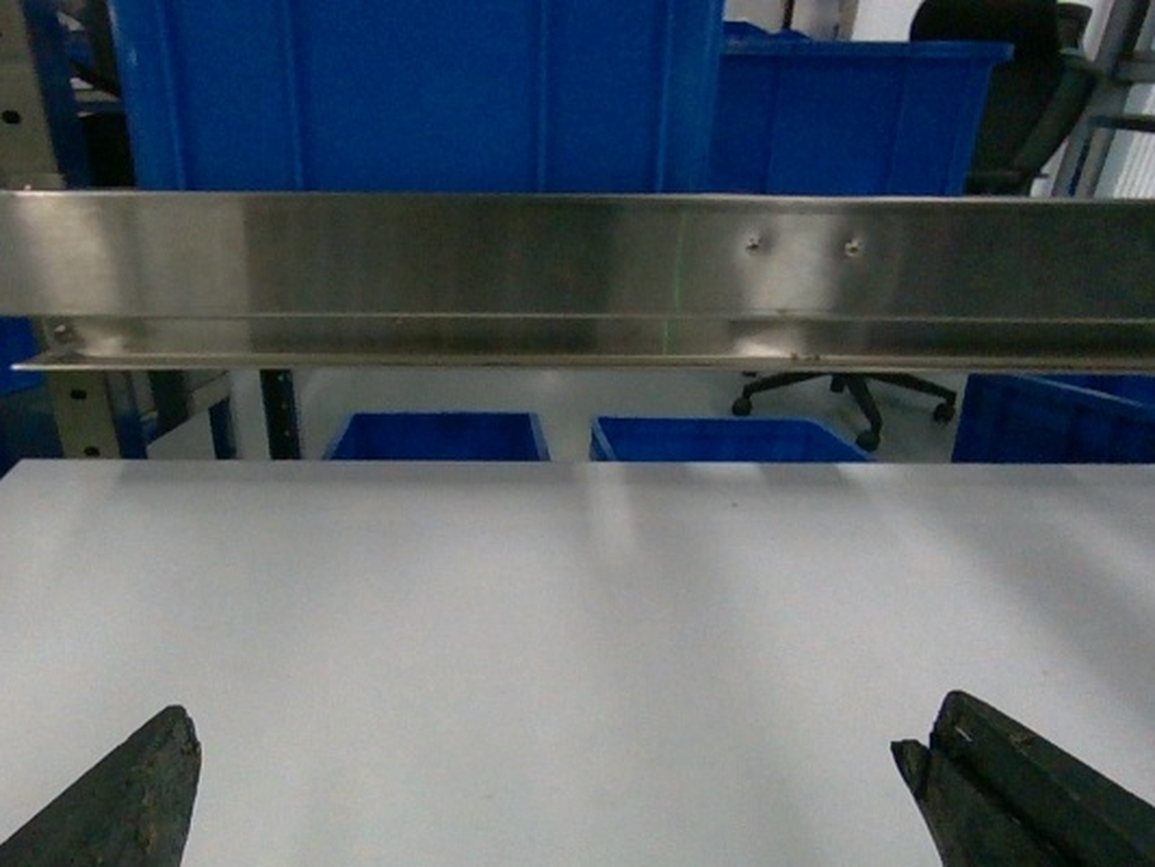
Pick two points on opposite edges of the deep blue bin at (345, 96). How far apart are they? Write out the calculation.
True span: about 32.2 cm
Opposite edges: (124, 96), (711, 96)
Span in pixels = 711 - 124 = 587 px
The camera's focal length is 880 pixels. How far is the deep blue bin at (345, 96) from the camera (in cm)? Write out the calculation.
Depth = focal length * true span / span in pixels = 880 * 32.2 / 587 = 48.3 cm
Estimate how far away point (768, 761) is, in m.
0.363
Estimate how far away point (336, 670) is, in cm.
41.3
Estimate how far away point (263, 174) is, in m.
0.487
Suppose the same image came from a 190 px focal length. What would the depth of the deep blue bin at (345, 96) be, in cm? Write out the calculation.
Depth = focal length * true span / span in pixels = 190 * 32.2 / 587 = 10.4 cm
